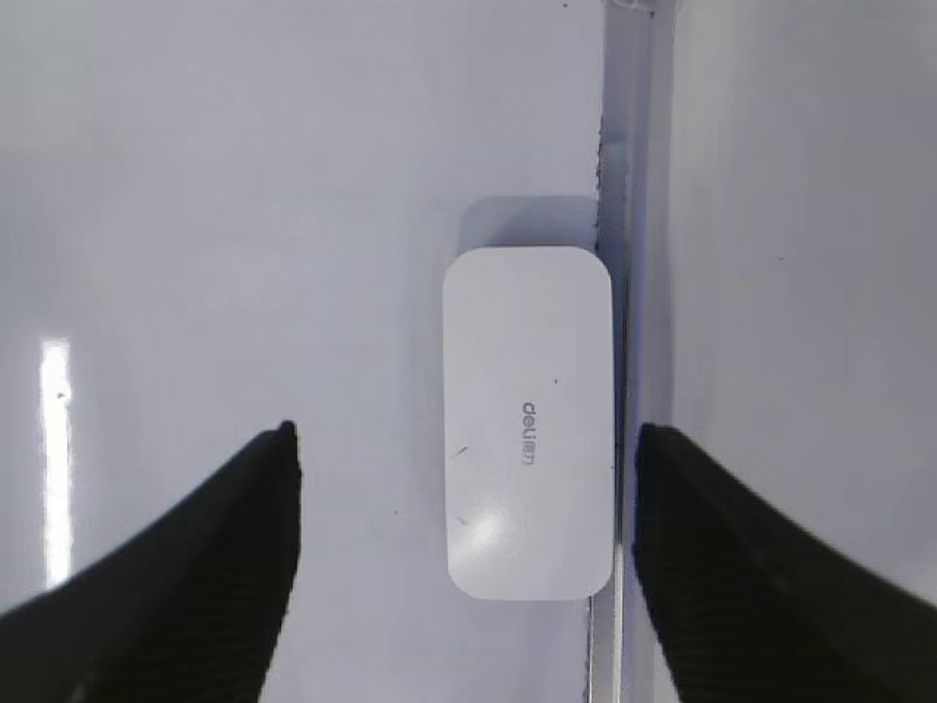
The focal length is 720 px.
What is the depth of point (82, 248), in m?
0.291
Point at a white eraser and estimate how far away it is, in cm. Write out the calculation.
Location: (524, 311)
Opposite edges: (527, 247), (531, 599)
Span in pixels = √((531 - 527)² + (599 - 247)²) = 352 px
Actual span ≈ 13.1 cm
Distance = focal length × actual span / span in pixels = 720 × 13.1 / 352 = 26.8 cm
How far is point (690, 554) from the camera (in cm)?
9.7
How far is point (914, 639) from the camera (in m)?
0.066
